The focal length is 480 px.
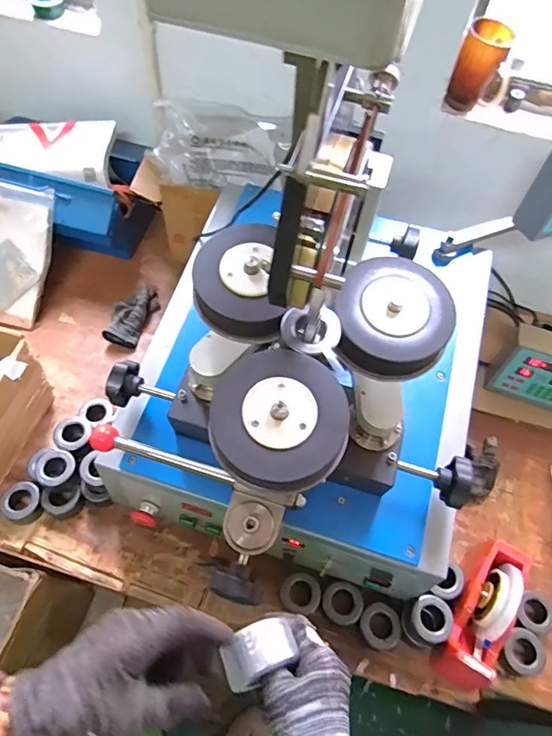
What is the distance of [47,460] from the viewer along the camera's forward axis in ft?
2.554

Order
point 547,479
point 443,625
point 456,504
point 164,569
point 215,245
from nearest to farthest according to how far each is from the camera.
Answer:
1. point 215,245
2. point 456,504
3. point 443,625
4. point 164,569
5. point 547,479

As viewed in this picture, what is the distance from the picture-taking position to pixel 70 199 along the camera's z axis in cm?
96.0

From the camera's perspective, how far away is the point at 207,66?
0.936 metres

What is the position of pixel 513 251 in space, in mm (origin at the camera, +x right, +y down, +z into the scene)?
(512, -251, 1037)

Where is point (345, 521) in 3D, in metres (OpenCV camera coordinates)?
(0.094, 0.207, 0.651)

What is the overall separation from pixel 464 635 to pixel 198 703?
514 mm

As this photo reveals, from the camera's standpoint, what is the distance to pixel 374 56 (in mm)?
195

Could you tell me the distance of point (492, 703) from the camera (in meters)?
1.187

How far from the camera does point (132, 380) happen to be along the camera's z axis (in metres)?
0.647

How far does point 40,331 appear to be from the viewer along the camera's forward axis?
3.257 ft

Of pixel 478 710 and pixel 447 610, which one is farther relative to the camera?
pixel 478 710

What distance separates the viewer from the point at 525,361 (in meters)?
0.891

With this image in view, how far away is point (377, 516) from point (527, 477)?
407mm

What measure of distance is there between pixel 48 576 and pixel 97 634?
0.507 metres

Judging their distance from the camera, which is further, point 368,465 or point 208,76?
point 208,76

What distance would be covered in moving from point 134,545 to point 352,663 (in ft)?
1.255

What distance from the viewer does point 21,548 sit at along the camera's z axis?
766mm

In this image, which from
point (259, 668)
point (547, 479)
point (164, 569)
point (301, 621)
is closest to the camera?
point (259, 668)

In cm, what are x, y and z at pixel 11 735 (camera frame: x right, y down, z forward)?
(-16.3, 22.6, 29.6)

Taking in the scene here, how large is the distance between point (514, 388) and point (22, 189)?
40.92 inches

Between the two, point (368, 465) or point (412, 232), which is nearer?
point (368, 465)

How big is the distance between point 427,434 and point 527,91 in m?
0.637
